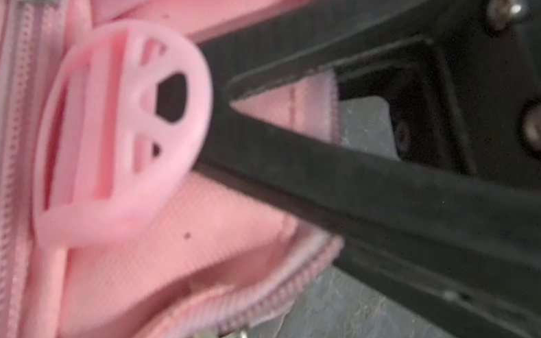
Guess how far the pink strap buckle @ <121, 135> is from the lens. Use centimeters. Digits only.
7.1

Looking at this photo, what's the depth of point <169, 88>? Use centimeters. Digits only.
7.5

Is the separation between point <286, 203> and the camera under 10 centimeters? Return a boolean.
True

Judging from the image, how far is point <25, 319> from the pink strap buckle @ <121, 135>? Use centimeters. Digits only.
3.3

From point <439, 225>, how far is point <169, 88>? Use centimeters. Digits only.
4.5

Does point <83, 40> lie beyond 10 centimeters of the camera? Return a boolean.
False

